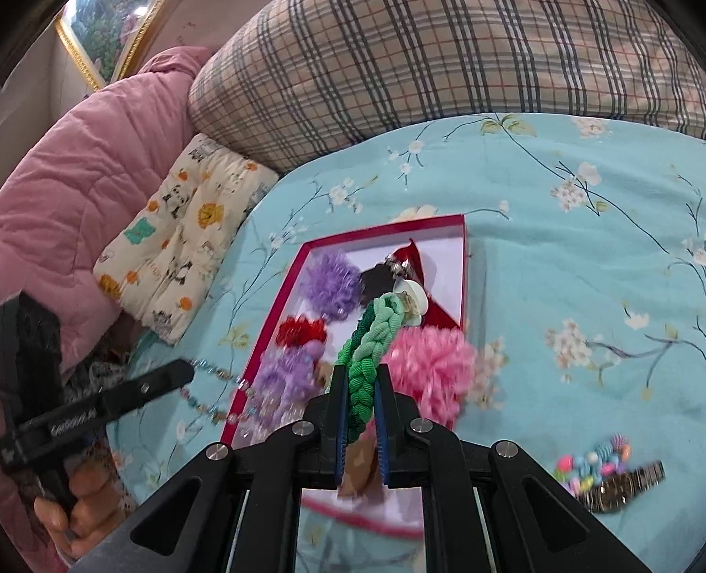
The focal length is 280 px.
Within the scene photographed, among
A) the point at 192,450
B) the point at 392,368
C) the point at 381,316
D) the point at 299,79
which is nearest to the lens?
the point at 381,316

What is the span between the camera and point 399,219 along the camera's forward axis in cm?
34.3

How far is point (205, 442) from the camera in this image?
268 millimetres

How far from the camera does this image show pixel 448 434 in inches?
2.82

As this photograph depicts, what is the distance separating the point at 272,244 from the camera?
450mm

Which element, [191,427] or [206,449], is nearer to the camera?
[206,449]

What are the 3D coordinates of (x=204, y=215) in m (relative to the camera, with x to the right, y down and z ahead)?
(-0.318, -0.157, 0.534)

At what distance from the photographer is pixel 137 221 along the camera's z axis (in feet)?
1.418

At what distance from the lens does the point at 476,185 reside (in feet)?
0.980

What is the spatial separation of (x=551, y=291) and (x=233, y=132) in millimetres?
666

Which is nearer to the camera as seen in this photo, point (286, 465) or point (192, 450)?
point (286, 465)

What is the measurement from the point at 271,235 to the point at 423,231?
269 mm

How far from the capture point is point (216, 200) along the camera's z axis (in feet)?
1.770

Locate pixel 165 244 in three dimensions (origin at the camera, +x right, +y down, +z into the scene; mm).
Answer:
(-382, -91, 481)

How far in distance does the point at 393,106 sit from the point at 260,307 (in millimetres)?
380

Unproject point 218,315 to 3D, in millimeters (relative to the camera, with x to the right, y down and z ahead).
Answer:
(-218, 45, 421)

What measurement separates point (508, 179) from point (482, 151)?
0.194ft

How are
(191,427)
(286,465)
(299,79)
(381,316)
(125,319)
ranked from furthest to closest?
(125,319) → (299,79) → (191,427) → (381,316) → (286,465)

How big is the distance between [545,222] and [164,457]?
0.571 meters

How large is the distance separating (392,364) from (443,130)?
1.155 ft

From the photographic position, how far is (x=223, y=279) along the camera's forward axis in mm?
486

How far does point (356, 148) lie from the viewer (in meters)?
0.456

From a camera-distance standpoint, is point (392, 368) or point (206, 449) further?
point (392, 368)
